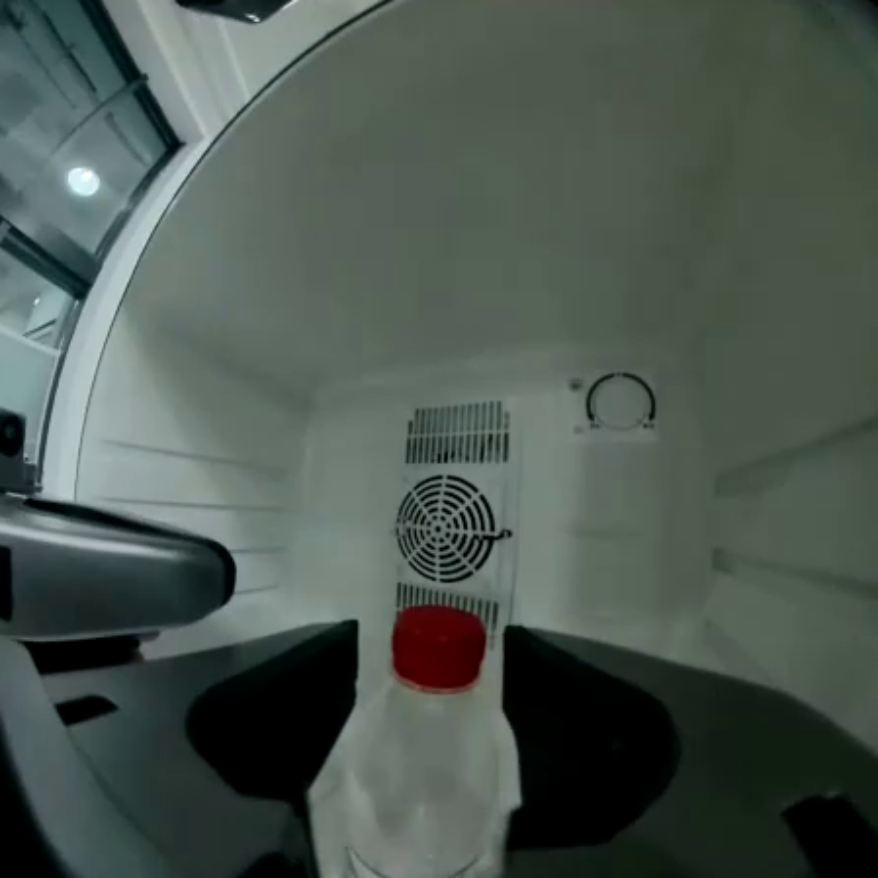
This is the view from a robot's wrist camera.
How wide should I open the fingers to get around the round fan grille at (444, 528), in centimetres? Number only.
7.7
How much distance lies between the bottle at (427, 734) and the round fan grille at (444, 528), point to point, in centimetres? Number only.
17.2
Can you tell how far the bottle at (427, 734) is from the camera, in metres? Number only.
0.197
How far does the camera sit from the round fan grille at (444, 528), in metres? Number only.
0.207
